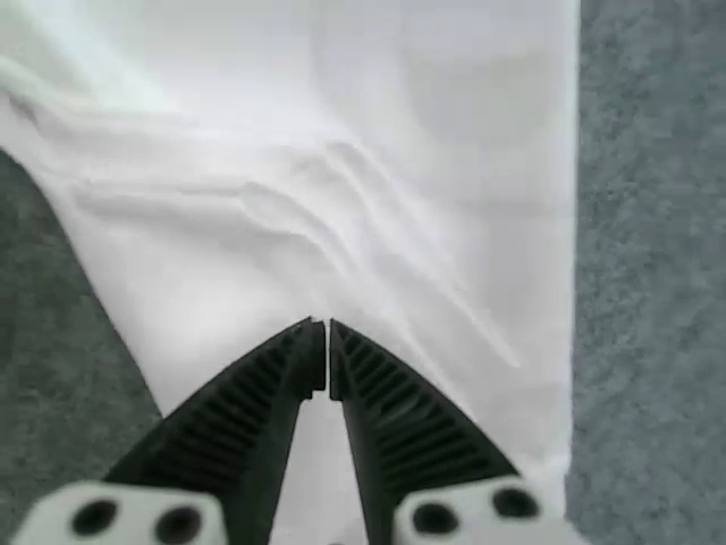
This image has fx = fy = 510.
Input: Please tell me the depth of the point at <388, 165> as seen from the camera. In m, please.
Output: 0.138 meters or so.
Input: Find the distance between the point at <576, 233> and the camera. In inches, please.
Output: Approximately 6.2 inches.
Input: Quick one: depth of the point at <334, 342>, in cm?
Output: Roughly 12.8 centimeters from the viewpoint.
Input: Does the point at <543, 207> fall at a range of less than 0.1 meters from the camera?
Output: No
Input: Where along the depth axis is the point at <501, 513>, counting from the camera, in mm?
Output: Estimated at 76 millimeters.
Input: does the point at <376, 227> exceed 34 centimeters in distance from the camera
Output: No
